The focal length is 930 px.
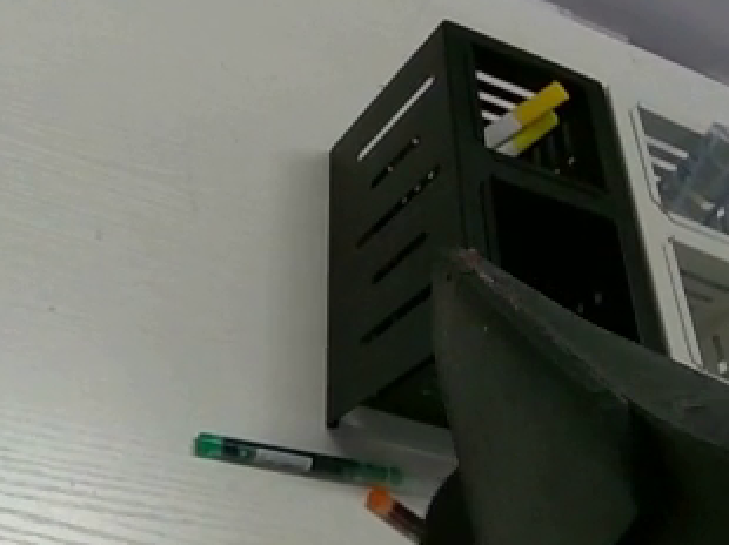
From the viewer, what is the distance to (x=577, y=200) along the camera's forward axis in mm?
481

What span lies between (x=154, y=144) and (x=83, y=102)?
48 millimetres

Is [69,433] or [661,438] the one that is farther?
[69,433]

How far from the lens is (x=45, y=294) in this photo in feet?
1.459

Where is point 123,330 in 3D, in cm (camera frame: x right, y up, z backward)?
(-12.1, -2.9, -46.0)

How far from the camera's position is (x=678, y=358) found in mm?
463

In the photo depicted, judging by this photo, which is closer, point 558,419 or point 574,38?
point 558,419

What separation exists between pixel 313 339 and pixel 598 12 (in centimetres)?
51.8

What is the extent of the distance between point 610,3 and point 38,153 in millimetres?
591

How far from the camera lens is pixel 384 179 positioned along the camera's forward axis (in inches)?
20.22

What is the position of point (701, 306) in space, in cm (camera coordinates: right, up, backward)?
(18.5, -1.7, -55.7)

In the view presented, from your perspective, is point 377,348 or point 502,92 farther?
point 502,92

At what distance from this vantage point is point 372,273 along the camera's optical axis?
0.498 m

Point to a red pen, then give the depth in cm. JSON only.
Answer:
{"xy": [386, 506], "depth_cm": 49.2}

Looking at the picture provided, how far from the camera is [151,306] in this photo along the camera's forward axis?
0.474 meters

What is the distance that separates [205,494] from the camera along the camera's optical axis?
1.457ft

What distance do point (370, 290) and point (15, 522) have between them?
20.8 cm

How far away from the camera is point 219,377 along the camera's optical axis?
0.477 meters

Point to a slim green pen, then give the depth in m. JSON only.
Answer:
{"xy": [292, 461], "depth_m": 0.470}
